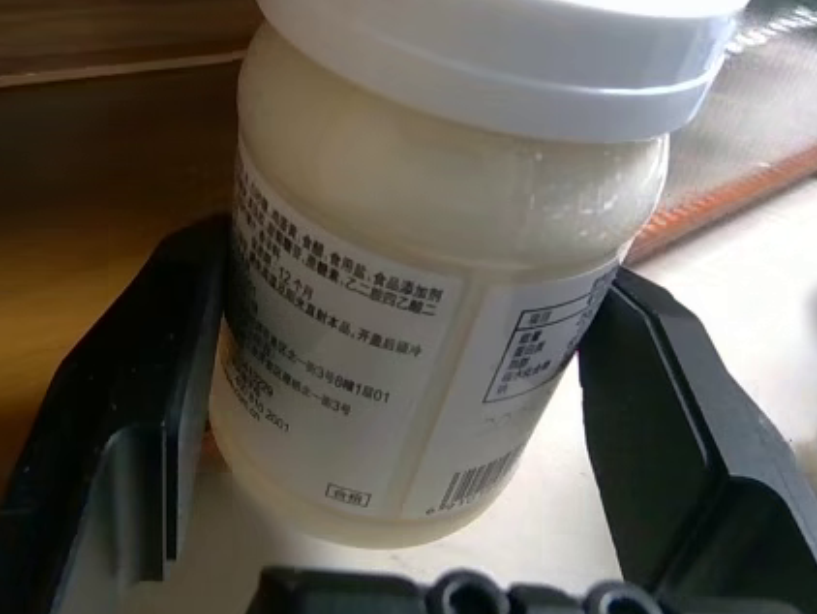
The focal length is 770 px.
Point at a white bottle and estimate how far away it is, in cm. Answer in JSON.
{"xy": [492, 33], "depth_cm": 6.3}
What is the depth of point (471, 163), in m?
0.07
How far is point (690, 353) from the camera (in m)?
0.09
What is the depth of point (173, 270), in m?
0.09
